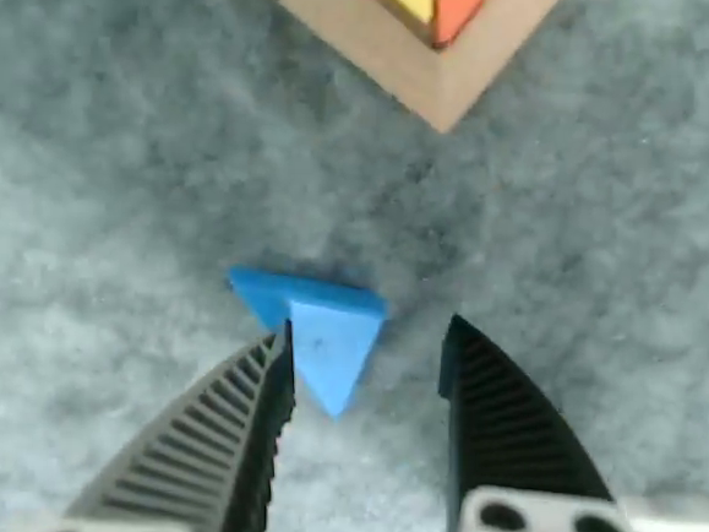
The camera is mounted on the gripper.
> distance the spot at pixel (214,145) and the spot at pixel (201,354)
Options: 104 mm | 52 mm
52 mm
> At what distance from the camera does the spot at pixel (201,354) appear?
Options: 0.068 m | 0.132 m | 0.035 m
0.132 m
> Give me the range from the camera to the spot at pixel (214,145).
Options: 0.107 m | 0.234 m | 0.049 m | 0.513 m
0.107 m
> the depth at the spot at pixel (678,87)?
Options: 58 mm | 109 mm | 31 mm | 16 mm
109 mm
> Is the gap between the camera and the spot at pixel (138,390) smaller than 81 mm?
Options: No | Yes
No
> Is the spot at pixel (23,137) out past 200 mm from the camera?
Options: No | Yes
No
